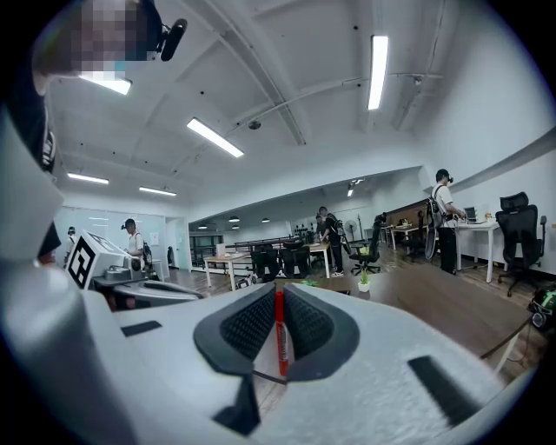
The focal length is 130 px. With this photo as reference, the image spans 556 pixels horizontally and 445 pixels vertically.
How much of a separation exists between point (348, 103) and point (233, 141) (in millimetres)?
2792

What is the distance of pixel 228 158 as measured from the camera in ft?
12.103

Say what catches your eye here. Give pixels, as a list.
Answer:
- red pen [280,334]

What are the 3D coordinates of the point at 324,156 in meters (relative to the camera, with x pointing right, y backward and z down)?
(1.115, -2.978, -1.537)

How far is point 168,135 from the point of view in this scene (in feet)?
7.521

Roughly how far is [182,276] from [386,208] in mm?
8013

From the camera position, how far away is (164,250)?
4048 mm

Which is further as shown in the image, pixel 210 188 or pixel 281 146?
pixel 210 188

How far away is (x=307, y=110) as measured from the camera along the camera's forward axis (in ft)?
7.294

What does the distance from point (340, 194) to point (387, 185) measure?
1.876 meters

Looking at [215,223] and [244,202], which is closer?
[244,202]

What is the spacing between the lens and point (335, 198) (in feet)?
17.191

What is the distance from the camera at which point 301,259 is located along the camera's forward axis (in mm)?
2199

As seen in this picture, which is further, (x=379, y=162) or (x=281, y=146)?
(x=281, y=146)

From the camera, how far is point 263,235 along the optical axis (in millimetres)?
5415

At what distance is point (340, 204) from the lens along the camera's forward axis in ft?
16.834

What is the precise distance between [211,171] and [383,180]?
253.55 inches

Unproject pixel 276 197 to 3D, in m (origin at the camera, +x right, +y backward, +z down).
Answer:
(-0.074, -3.519, -0.576)
